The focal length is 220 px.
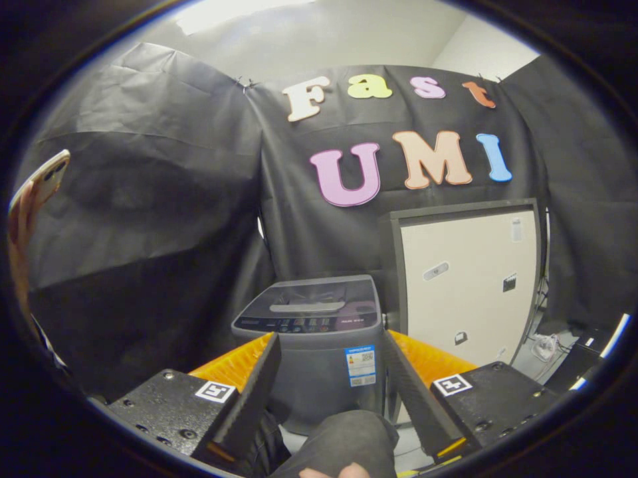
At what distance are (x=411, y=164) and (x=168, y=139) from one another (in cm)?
29.0

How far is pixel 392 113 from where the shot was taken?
258 millimetres

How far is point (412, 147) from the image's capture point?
9.90 inches

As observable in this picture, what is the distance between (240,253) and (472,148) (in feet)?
1.206

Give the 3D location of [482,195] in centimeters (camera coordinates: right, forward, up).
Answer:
(23.1, 24.1, 7.5)

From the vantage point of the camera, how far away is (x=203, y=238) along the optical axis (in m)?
0.205

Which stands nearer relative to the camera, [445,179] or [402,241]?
[402,241]

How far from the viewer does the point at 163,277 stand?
16.2 cm

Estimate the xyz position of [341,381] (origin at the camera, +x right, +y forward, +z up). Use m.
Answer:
(0.017, 0.148, -0.140)

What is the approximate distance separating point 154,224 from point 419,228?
209mm

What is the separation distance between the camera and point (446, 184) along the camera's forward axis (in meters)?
0.249

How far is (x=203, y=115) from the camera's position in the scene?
0.658 ft

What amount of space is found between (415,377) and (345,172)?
0.882ft

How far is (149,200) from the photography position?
14.8 centimetres

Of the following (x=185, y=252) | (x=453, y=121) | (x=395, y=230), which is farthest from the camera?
(x=453, y=121)

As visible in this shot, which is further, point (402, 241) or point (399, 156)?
point (399, 156)

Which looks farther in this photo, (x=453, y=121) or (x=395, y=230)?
(x=453, y=121)

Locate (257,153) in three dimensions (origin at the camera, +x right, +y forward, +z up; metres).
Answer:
(-0.087, 0.273, 0.137)

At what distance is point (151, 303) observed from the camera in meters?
0.150

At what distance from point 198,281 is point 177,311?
4.4 cm

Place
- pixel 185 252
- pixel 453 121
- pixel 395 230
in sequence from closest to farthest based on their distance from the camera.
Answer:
pixel 395 230
pixel 185 252
pixel 453 121

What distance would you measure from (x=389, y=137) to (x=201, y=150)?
0.238 metres

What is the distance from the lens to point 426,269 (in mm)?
123
